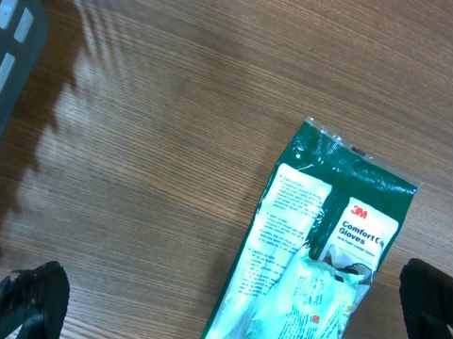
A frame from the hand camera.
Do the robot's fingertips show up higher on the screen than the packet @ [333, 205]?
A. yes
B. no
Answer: B
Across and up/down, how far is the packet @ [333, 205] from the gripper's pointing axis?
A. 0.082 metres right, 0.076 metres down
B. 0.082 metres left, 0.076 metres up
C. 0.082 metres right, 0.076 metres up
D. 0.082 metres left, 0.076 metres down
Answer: A
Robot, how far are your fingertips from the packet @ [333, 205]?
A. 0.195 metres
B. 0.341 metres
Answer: A
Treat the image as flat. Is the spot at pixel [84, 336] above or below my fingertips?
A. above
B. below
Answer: B
